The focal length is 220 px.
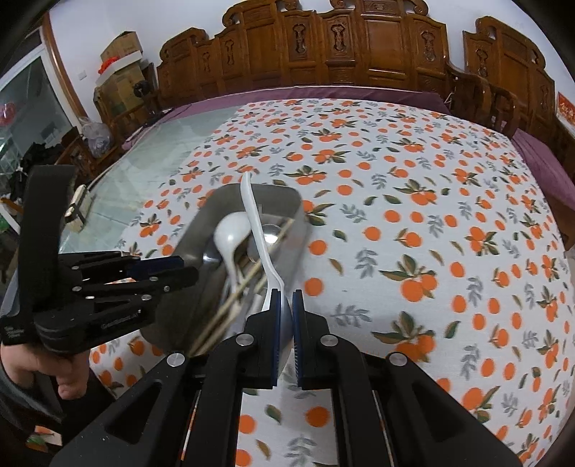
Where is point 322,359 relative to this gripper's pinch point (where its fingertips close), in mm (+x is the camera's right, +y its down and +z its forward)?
(12, 6, -57)

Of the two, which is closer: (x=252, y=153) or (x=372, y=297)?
(x=372, y=297)

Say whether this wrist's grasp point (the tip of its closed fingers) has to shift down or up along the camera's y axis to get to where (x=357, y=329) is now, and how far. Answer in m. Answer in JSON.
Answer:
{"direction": "down", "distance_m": 0.046}

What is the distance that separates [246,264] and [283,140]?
0.950 feet

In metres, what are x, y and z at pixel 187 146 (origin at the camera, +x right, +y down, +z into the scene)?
(-0.271, -0.266, 0.525)

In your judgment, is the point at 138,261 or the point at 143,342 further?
the point at 143,342

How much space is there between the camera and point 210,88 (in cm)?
124.2

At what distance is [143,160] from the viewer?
1.875 feet

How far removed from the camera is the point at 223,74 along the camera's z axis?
3.744ft

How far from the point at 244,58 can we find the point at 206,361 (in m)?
1.557

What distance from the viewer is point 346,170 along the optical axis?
326 mm

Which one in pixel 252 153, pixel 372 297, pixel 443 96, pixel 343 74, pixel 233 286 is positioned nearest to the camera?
pixel 372 297

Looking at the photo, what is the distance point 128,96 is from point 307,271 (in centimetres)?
204.7

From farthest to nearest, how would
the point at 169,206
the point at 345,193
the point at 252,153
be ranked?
the point at 252,153, the point at 169,206, the point at 345,193

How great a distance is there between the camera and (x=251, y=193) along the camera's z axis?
0.567 ft

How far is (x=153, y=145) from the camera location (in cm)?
63.7

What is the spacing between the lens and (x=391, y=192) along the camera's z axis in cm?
28.2

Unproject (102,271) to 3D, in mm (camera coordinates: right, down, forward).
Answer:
(-160, 25, 143)

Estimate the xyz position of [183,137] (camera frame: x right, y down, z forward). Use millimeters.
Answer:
(-317, -324, 578)

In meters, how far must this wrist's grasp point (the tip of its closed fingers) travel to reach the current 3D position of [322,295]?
0.099

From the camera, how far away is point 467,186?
0.858 feet

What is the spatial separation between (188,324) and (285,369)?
121 mm

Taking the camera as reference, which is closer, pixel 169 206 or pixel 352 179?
pixel 352 179

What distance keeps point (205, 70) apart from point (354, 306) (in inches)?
68.10

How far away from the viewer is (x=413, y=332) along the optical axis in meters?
0.175

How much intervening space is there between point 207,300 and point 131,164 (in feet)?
2.157

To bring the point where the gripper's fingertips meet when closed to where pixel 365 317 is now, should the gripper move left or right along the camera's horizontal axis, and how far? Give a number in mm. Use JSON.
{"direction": "right", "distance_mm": 75}
